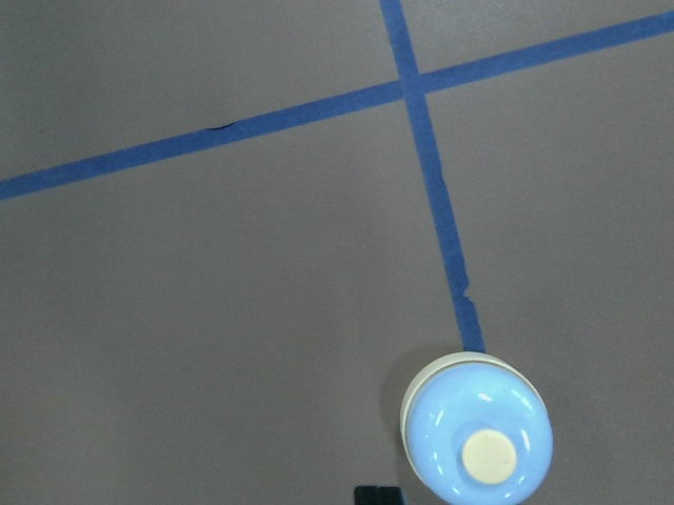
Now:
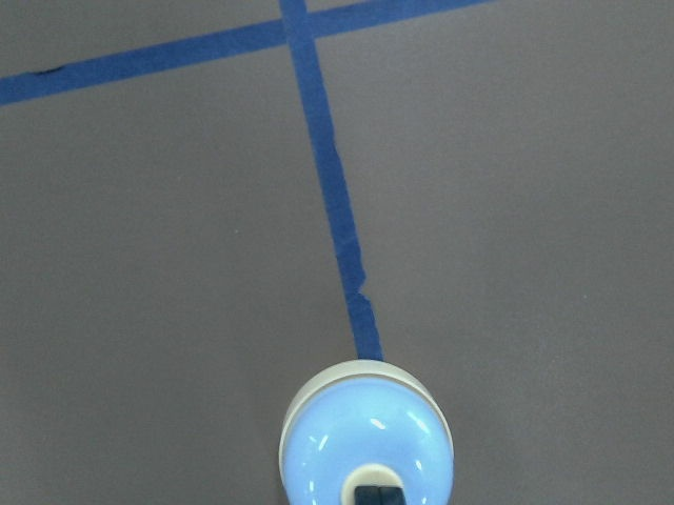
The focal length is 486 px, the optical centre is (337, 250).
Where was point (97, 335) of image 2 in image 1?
[255, 329]
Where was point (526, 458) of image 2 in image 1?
[614, 439]
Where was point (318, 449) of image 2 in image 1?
[441, 418]
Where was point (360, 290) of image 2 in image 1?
[465, 294]
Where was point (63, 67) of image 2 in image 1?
[233, 124]
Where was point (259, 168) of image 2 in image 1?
[382, 196]
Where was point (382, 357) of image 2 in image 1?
[484, 349]
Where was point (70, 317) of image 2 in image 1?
[234, 315]
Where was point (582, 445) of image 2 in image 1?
[665, 429]
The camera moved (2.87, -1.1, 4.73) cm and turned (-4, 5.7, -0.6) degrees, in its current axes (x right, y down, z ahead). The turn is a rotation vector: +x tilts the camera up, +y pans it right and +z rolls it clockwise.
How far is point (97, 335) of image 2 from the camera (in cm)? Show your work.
Match in image 1: (255, 329)
Lens distortion: small
With the camera's turn undone = (255, 329) rotated by (4, -5.7, 0.6) degrees = (205, 295)
Parallax in x = 205 - 97 = 108 px
Pixels from centre = 205 - 337 = -132 px
Depth = (focal length * move right - pixels from centre * move ahead) / parallax = (486 * 2.87 - (-132) * 4.73) / 108 = (1394.82 - (-624.36)) / 108 = 2019.18 / 108 = 18.7 cm
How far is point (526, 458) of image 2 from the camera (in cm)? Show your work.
Match in image 1: (614, 439)
Lens distortion: small
With the camera's turn undone = (614, 439) rotated by (4, -5.7, 0.6) degrees = (546, 395)
Parallax in y = 395 - 458 = -63 px
Pixels from centre = 395 - 250 = 145 px
Depth = (focal length * move down - pixels from centre * move ahead) / parallax = (486 * (-1.1) - 145 * 4.73) / (-63) = (-534.6 - 685.85) / (-63) = -1220.45 / (-63) = 19.4 cm
